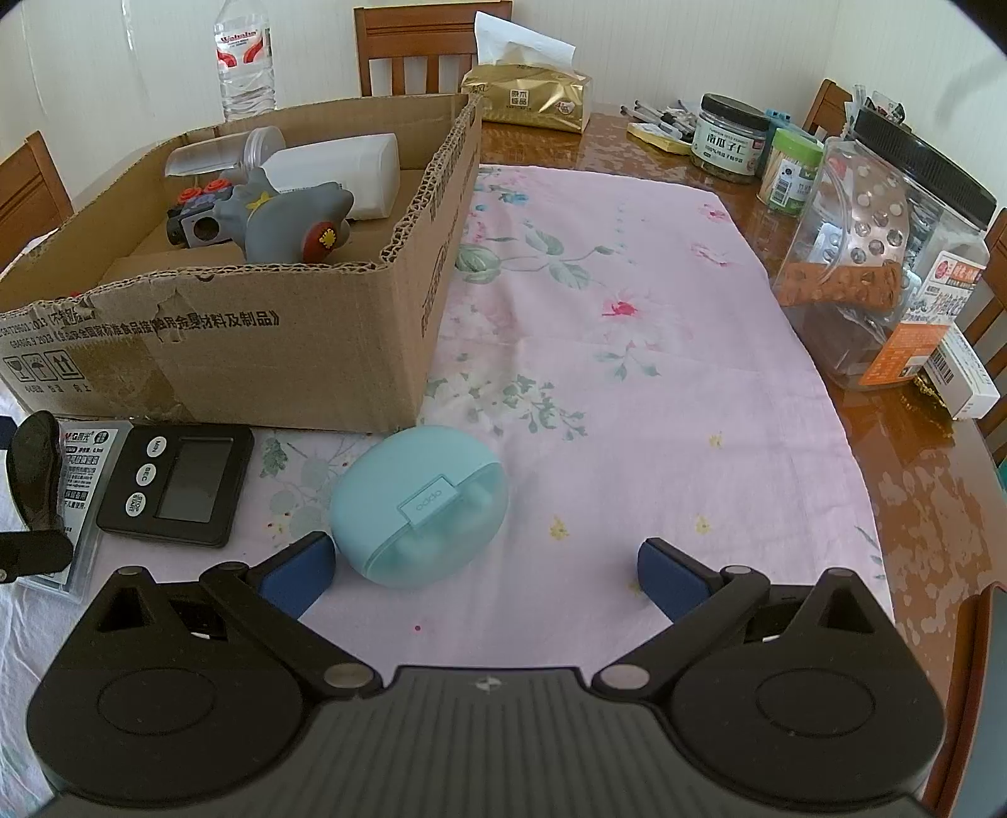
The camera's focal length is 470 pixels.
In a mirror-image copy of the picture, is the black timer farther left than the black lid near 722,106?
No

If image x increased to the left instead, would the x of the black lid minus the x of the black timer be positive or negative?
Negative

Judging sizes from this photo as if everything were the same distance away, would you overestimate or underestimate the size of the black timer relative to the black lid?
Overestimate

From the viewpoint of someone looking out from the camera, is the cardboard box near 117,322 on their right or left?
Left

